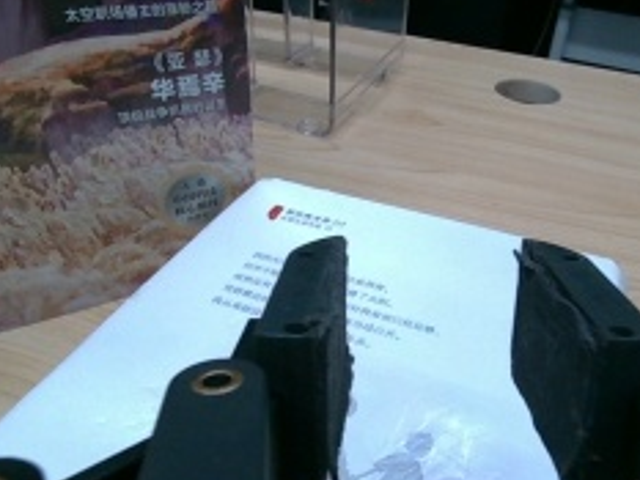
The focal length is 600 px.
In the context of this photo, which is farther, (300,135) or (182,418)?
(300,135)

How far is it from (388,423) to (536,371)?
0.069 metres

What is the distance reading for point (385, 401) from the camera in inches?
6.09

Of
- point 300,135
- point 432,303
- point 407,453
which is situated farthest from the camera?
point 300,135

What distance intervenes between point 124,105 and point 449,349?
0.454ft

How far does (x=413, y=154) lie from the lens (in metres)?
0.357

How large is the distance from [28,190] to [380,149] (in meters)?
0.202

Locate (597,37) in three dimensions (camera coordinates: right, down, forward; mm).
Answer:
(815, -597, 1697)

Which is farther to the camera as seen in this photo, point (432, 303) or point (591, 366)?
point (432, 303)

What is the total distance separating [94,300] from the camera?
0.815 ft

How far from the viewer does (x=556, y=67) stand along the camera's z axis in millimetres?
490

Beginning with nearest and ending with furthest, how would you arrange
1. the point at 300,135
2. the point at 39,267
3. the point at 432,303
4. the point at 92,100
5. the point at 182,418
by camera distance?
the point at 182,418, the point at 432,303, the point at 92,100, the point at 39,267, the point at 300,135

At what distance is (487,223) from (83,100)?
0.617 ft

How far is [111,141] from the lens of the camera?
220mm

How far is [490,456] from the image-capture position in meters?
0.141

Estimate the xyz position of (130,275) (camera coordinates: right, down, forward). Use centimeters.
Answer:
(-7.5, 1.5, 24.9)

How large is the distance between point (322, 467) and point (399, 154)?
295 mm

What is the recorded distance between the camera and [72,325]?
0.789 ft

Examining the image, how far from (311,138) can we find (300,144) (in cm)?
1.1

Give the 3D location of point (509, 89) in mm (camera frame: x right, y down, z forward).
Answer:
(144, -114, 445)

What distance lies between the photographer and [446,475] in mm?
137

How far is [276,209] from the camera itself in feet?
0.759

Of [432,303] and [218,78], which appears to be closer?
[432,303]
